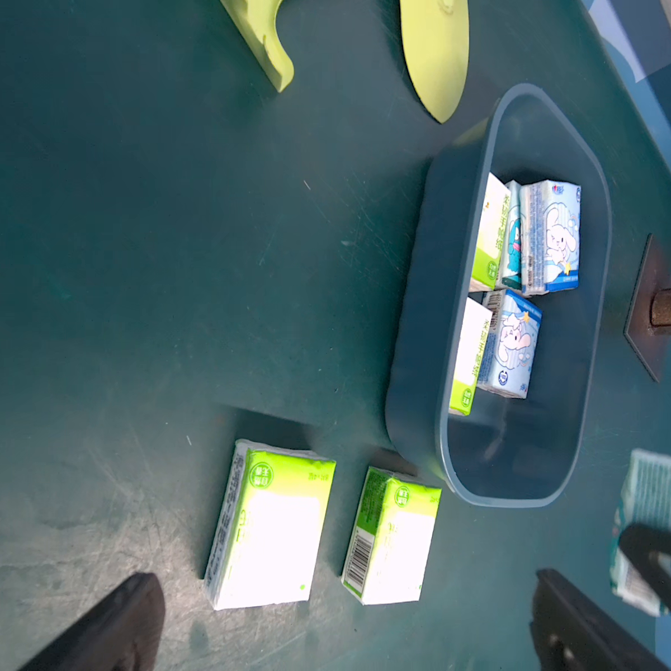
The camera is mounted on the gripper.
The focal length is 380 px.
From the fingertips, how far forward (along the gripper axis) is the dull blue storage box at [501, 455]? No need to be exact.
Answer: roughly 18 cm
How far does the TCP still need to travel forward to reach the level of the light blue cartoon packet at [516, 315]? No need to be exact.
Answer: roughly 21 cm
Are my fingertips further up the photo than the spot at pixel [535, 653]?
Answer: yes
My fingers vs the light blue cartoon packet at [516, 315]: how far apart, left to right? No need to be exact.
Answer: 13 cm to the right
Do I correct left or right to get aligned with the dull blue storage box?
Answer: right
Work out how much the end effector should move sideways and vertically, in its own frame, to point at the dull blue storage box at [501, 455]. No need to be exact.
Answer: 13 cm to the right and 12 cm down
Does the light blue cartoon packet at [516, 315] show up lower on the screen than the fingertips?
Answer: no
